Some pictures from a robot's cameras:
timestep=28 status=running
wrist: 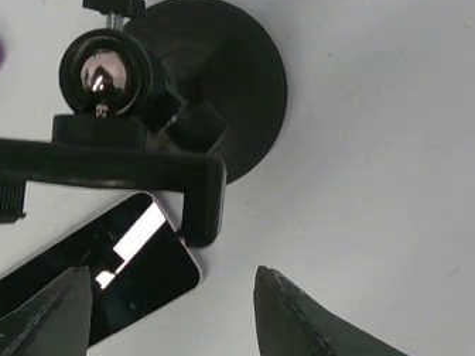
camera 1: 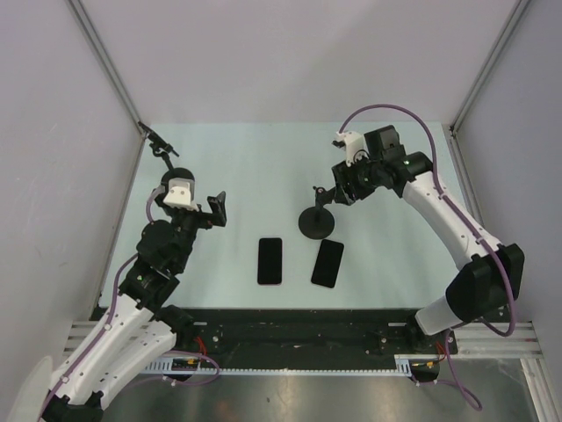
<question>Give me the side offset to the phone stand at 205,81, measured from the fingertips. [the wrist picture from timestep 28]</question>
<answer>0.018 m right</answer>
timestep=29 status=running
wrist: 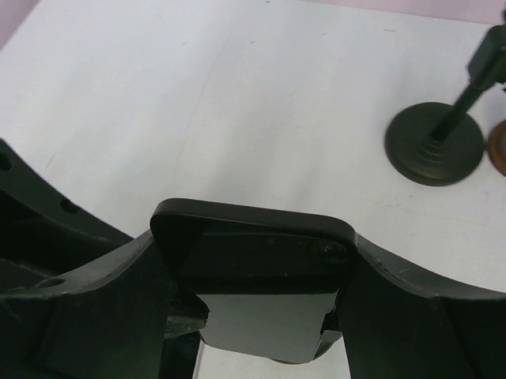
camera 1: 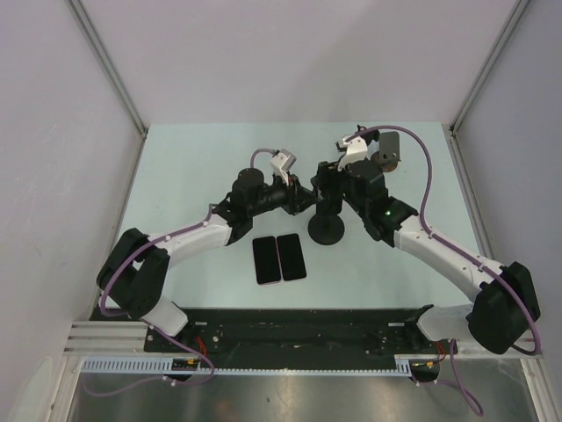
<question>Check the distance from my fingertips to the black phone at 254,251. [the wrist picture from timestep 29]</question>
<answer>0.039 m</answer>
